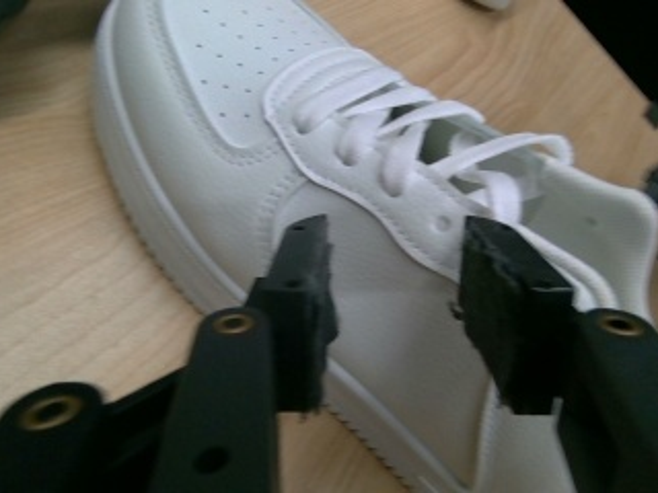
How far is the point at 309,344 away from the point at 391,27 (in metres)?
0.272

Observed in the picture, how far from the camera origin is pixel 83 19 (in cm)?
19.1

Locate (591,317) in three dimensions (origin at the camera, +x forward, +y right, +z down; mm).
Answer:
(70, 43, 12)

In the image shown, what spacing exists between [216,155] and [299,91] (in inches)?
1.19

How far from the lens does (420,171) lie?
10.7 centimetres

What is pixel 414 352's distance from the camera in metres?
0.117

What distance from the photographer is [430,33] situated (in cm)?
30.9

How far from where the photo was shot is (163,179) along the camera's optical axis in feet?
0.480

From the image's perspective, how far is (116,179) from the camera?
0.163m

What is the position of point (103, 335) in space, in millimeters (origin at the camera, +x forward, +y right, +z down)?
(148, -73, 29)

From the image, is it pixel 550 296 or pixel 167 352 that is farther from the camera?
pixel 167 352

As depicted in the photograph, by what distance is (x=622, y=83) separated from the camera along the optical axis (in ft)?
1.436

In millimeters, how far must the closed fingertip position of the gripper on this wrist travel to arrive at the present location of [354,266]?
13

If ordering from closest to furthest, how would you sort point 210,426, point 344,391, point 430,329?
point 210,426, point 430,329, point 344,391

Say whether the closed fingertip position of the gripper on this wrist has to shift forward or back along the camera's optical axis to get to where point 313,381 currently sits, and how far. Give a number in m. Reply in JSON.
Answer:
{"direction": "back", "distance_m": 0.035}

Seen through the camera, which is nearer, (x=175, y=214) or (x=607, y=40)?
(x=175, y=214)

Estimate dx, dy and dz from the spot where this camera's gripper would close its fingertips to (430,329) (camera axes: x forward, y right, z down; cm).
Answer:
(0.2, 1.1, 1.9)

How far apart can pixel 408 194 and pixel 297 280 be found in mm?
42

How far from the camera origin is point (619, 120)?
39.8 centimetres

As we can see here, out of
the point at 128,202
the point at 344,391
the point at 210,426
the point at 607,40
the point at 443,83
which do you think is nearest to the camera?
the point at 210,426

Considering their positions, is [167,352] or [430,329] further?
[167,352]

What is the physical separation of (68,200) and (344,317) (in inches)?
4.22

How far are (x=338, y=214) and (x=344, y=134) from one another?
20 mm

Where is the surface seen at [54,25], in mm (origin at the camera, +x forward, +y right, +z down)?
(184, -110, -89)

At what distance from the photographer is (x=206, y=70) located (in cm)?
14.0

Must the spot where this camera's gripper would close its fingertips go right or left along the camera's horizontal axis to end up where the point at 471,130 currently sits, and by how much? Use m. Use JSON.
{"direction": "right", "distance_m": 0.026}

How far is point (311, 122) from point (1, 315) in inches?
4.33
